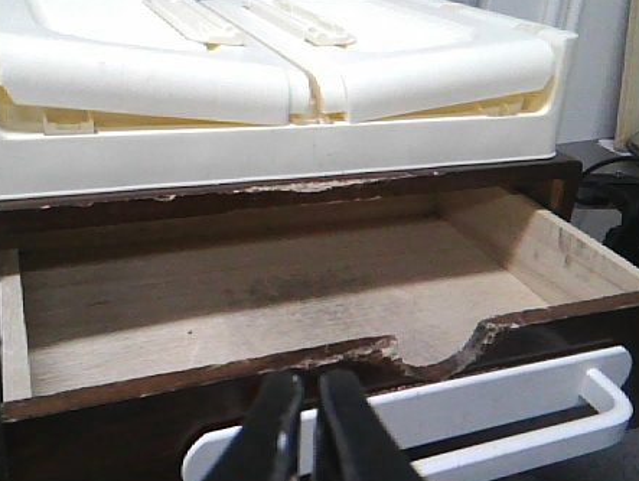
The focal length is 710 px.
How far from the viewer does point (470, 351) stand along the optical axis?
0.935ft

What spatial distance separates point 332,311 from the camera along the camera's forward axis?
0.402m

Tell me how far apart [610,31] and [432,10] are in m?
0.752

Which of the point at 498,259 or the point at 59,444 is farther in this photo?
the point at 498,259

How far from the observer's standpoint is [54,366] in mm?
333

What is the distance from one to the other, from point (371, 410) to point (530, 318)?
21.2 centimetres

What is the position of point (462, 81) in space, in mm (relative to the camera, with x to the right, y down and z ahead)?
(77, -85, 378)

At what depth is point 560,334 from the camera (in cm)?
29.7

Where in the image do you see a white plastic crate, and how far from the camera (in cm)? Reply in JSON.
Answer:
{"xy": [243, 75], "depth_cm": 32.6}

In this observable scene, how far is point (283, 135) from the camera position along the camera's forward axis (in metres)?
0.342

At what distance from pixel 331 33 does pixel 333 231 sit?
0.141 meters

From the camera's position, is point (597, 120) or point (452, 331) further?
point (597, 120)

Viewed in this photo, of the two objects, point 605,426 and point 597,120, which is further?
point 597,120

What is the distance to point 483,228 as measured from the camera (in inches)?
18.97

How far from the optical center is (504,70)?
38.7cm

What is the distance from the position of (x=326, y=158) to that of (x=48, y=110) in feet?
0.438

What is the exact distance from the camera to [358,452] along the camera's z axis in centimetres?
8.2

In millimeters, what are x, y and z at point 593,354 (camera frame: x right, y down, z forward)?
(117, 48, 306)
